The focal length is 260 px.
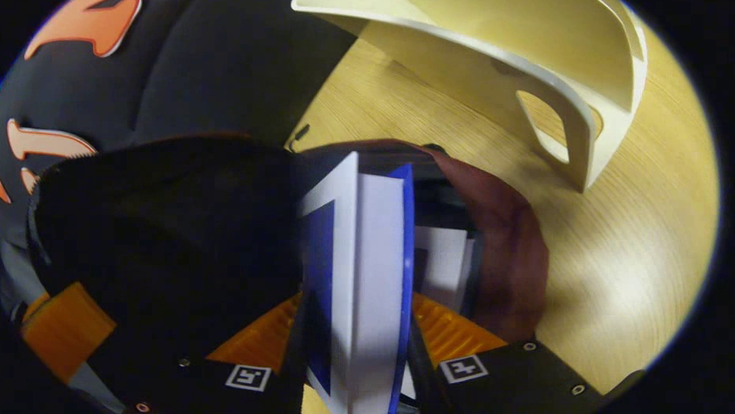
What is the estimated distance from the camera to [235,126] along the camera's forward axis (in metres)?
0.370

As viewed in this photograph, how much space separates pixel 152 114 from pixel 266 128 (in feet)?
0.716

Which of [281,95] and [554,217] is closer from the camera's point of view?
[554,217]

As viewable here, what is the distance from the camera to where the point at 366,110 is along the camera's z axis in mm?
329

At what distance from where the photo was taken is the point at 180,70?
22.9 cm

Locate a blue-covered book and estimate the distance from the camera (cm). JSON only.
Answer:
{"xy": [363, 290], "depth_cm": 9.1}

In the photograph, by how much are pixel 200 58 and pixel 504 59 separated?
37.4 cm

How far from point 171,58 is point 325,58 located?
0.262m

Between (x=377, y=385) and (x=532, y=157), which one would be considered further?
(x=532, y=157)

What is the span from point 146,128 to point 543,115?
0.519m

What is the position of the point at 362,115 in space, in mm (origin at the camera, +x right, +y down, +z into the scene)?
(-5, -145, 332)

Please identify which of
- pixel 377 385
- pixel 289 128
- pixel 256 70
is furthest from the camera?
pixel 289 128

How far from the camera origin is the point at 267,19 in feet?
0.782

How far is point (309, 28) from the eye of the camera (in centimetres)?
28.9

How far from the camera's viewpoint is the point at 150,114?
0.825 feet

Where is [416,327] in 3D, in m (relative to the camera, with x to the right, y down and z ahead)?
(0.022, 0.057, 0.093)

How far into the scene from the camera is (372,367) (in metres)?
0.086

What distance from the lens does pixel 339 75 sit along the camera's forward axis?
0.383 metres
